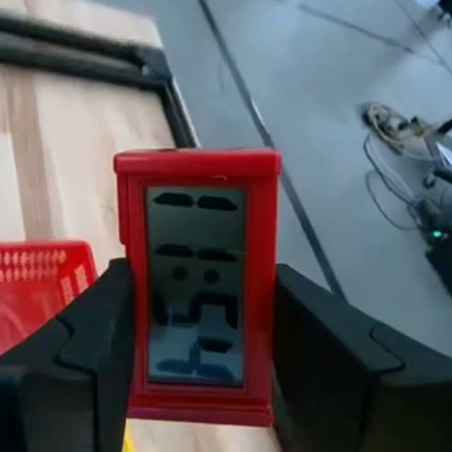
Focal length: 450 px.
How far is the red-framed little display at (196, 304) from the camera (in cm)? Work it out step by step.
True size ≈ 5.9 cm
Opposite edges: (196, 150), (196, 422)
Size in pixels = 422 − 150 = 272 px
Distance from the camera = focal length × true size ÷ size in pixels = 450 × 5.9 ÷ 272 = 9.8 cm
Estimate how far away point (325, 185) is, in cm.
249.2
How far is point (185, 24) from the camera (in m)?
2.673
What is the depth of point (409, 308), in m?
2.285
